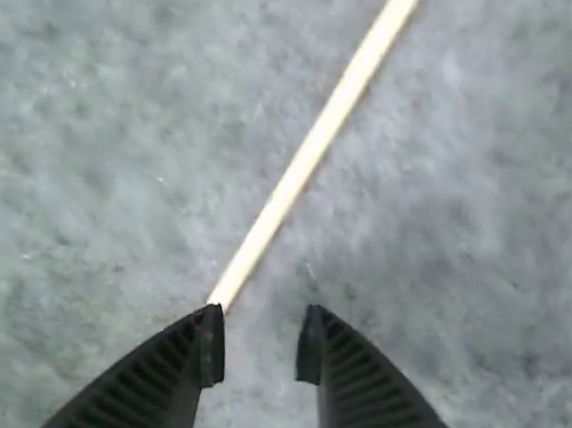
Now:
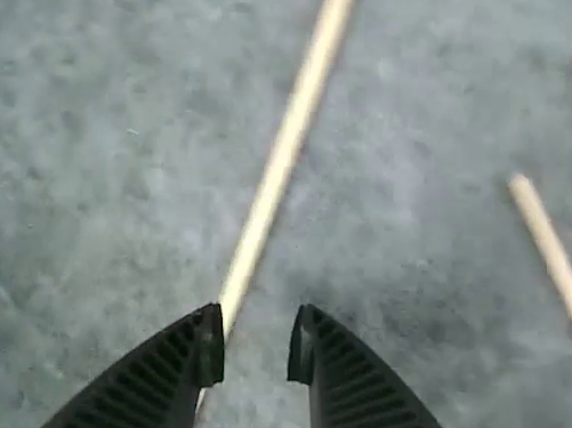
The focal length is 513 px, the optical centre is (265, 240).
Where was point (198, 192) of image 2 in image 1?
[239, 234]
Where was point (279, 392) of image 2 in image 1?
out of view
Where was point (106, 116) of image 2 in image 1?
[128, 165]
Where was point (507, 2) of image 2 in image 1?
out of view
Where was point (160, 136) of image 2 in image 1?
[190, 178]
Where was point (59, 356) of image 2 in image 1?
hidden
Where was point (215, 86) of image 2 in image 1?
[244, 114]
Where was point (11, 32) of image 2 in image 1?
[13, 86]
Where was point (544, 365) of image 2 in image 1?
out of view
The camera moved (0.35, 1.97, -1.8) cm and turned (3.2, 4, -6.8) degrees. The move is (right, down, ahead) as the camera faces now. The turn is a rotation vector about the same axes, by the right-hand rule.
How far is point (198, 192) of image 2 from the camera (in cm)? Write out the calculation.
Same point in image 1: (239, 234)
Lens distortion: small
Corrected for the turn = (239, 234) rotated by (-3.2, -4, 6.8) degrees = (202, 257)
Parallax in y = 257 - 192 = 65 px
Pixels from centre = 257 - 240 = 17 px
Depth = (focal length · move down - pixels from centre · move ahead) / parallax = (513 · 1.97 - 17 · (-1.8)) / 65 = (1010.61 - (-30.6)) / 65 = 1041.21 / 65 = 16.0 cm
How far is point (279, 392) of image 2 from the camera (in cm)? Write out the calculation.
Same point in image 1: out of view, so can't triangulate
Depth ≈ 17.1 cm
